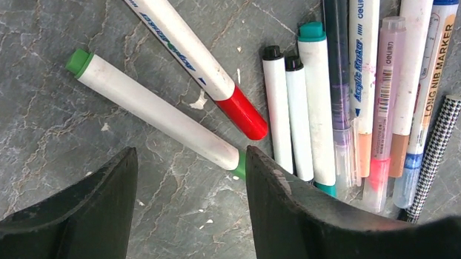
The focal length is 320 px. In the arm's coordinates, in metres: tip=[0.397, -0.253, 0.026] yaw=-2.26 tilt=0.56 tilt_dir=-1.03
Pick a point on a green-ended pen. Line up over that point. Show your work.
Green-ended pen: pixel (157, 109)
Where the gripper would land: (188, 148)
Error right in the image ≈ -0.014 m
Error up in the image ≈ 0.021 m
Image right, in the arm's axes = (cos(yaw), sin(yaw)) = (cos(-2.26), sin(-2.26)) = (-0.636, -0.772)
Image up, in the arm's axes = (-sin(yaw), cos(yaw)) = (0.772, -0.636)
Move = error right × image right + error up × image up = -0.014 × (-0.636, -0.772) + 0.021 × (0.772, -0.636) = (0.025, -0.003) m
Goal = tip + move = (0.397, -0.253) + (0.025, -0.003) = (0.422, -0.256) m
Length of the move = √(0.025² + (-0.003)²) = 0.025 m
Already lined up (within 0.02 m)? 0.025 ≥ 0.02, so no
